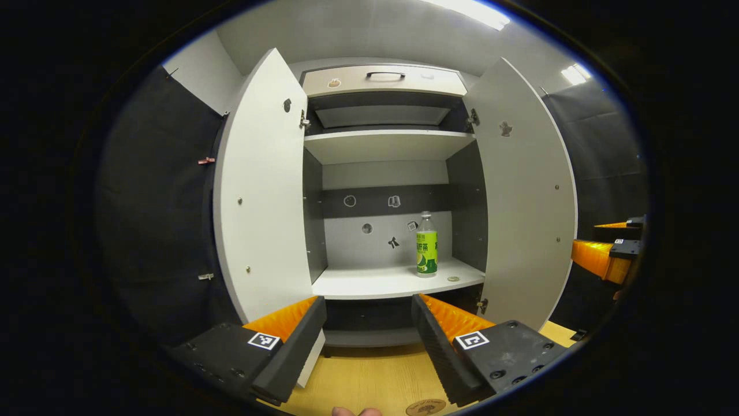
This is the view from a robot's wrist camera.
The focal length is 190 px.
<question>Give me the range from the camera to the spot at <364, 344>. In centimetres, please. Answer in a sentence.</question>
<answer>In this image, the depth of the spot at <364, 344> is roughly 40.5 cm.</answer>
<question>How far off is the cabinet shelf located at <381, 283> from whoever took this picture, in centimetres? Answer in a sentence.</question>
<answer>The camera sees the cabinet shelf located at <381, 283> at a depth of 49.3 cm.</answer>
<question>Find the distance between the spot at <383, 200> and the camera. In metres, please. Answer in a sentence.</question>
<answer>The distance from the camera to the spot at <383, 200> is 0.702 m.</answer>
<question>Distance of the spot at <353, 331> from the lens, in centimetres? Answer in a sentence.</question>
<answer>The estimated depth of the spot at <353, 331> from the camera is 47.5 cm.</answer>
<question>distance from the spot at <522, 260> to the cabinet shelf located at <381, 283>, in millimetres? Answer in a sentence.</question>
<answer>The 3D distance between the spot at <522, 260> and the cabinet shelf located at <381, 283> comes to 379 mm.</answer>
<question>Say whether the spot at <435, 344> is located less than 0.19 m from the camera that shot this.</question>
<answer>yes</answer>
